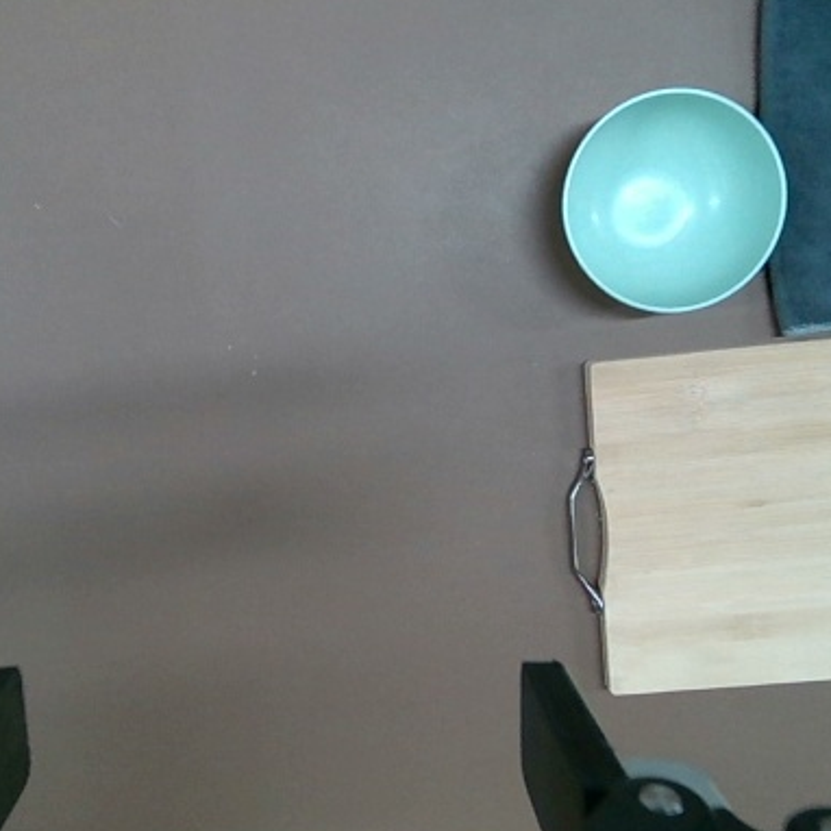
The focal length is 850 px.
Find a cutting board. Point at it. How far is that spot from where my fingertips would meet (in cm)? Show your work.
Where the fingertips would meet: pixel (276, 677), depth ~ 16.4 cm
Cutting board: pixel (788, 521), depth ~ 56.5 cm
Forward = object depth - fingertip depth = 56.5 - 16.4 = 40.1 cm
Right of the fingertips ~ 32.0 cm
Down from the fingertips ~ 4.2 cm
Straight-line distance = sqrt(forward**2 + right**2 + down**2) = sqrt(40.1**2 + 32.0**2 + 4.2**2) = 51.5 cm
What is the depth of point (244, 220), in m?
0.572
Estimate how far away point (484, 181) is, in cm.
56.1
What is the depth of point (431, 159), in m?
0.561
